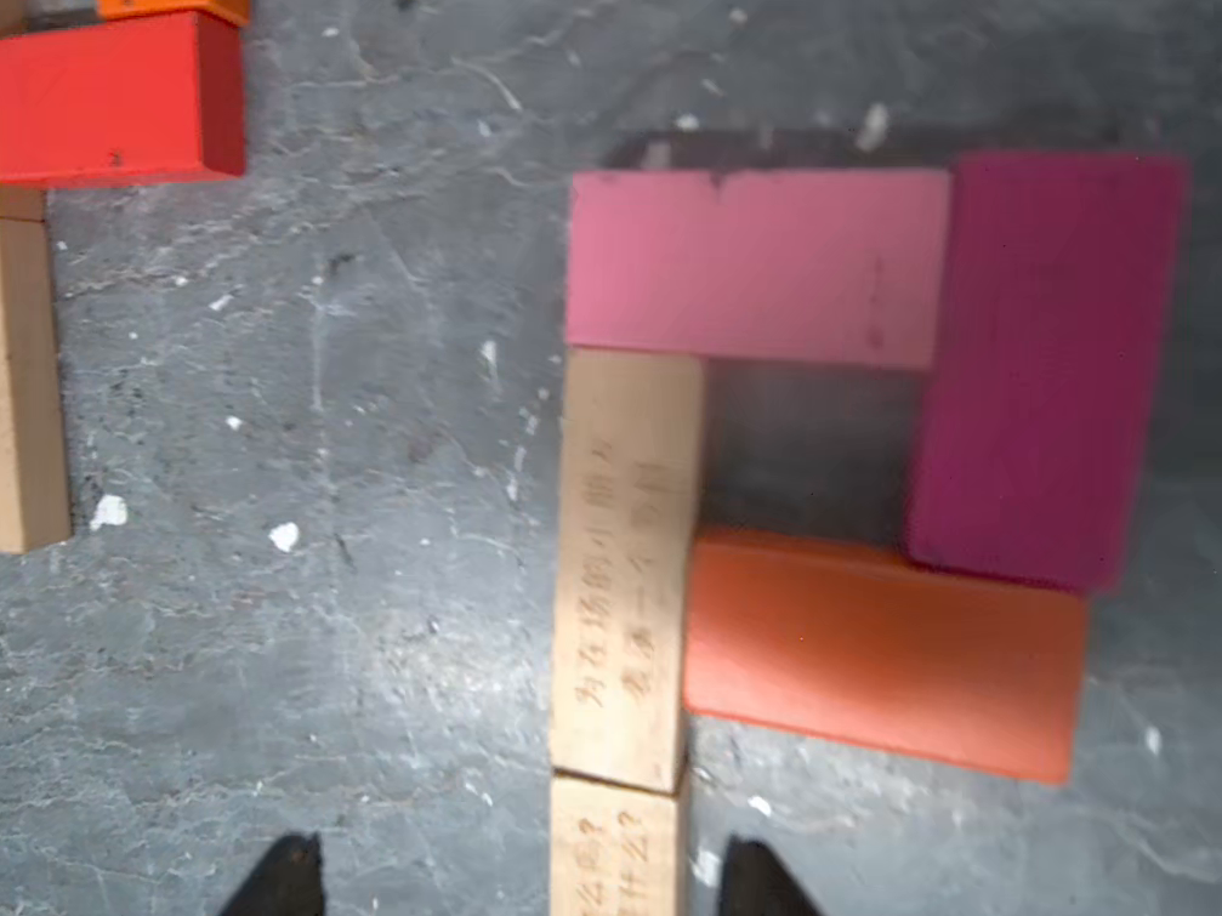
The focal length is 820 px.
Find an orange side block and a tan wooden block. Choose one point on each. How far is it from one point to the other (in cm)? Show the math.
Orange side block: at (859, 648), depth ≈ 13.5 cm
Tan wooden block: at (632, 396), depth ≈ 14.5 cm
Offset across the image ≈ 5.4 cm
Depth offset = 14.5 - 13.5 = 1.0 cm
Straight-line distance = sqrt(offset across the image^2 + depth offset^2) = sqrt(5.4^2 + 1.0^2) = 5.5 cm
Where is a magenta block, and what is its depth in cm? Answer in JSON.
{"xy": [1062, 239], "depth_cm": 12.0}
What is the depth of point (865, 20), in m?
0.139
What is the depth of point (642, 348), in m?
0.143
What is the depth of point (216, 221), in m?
0.185
